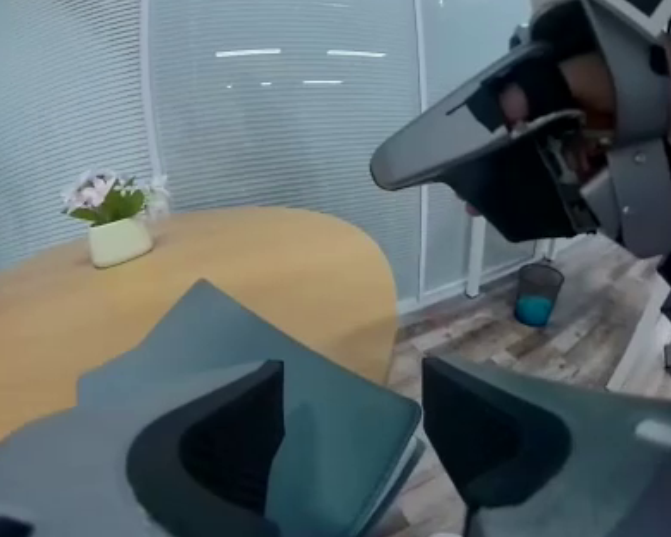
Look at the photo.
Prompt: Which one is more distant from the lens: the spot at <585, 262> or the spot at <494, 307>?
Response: spot at <585, 262>

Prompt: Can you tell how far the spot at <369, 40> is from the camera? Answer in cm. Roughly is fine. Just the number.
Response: 81

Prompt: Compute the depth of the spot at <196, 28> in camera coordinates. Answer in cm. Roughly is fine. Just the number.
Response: 63

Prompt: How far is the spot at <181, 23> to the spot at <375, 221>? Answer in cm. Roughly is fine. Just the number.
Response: 112

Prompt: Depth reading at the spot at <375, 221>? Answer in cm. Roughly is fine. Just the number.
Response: 115

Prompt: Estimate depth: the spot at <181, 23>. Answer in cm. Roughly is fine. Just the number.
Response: 60

